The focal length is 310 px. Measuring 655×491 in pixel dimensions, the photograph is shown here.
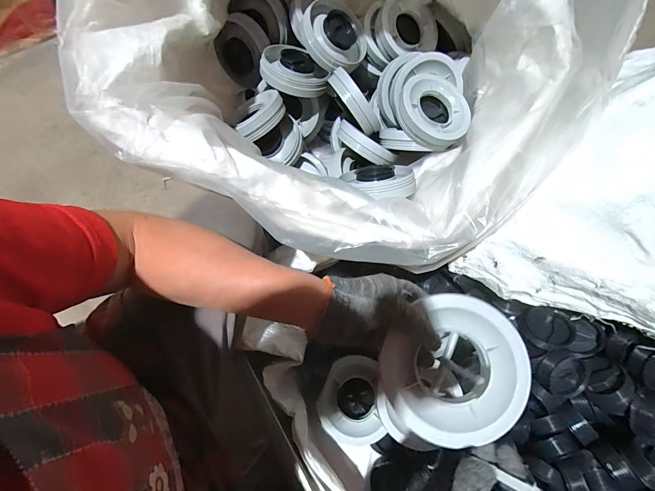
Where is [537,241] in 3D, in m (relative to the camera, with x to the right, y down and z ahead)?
(0.312, -0.006, 0.466)

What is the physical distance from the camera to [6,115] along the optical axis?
1130 mm

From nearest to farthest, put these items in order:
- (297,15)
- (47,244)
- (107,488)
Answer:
(107,488), (47,244), (297,15)

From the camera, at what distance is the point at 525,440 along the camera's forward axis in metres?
0.531

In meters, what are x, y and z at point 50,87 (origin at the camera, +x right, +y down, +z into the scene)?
(-0.961, -0.549, 1.089)

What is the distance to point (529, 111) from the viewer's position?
42.4cm

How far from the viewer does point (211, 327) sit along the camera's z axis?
0.370 meters

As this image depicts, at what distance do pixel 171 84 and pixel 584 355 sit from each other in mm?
720

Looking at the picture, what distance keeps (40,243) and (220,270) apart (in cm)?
12.8

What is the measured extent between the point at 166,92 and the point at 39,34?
1.363 meters

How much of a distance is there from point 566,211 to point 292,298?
0.402m

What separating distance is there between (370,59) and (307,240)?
46.4 cm

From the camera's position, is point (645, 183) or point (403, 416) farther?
point (645, 183)

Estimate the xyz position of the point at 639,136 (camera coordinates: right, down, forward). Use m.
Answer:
(0.406, -0.142, 0.409)

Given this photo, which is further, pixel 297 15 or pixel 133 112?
pixel 297 15

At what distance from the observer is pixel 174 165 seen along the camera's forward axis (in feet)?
1.120

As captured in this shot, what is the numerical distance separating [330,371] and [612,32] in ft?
2.112

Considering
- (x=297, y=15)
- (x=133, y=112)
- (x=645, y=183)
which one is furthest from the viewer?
(x=297, y=15)

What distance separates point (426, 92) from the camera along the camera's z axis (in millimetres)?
555

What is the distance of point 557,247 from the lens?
1.511ft

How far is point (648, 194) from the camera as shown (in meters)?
0.393

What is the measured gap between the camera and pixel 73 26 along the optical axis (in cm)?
36.0

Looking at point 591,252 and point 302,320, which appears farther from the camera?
point 591,252
